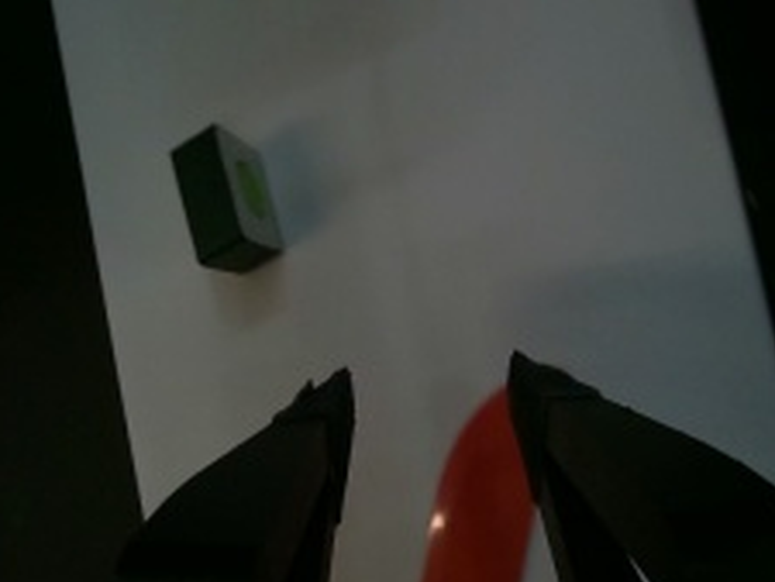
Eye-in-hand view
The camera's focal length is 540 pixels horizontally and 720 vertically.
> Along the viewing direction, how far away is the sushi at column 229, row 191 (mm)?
216 millimetres
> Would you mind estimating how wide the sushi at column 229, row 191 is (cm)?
3.4 centimetres
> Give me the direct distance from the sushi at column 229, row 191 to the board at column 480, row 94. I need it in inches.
4.2 inches
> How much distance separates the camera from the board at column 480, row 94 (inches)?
8.8 inches
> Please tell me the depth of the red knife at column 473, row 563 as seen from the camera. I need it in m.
0.220 metres
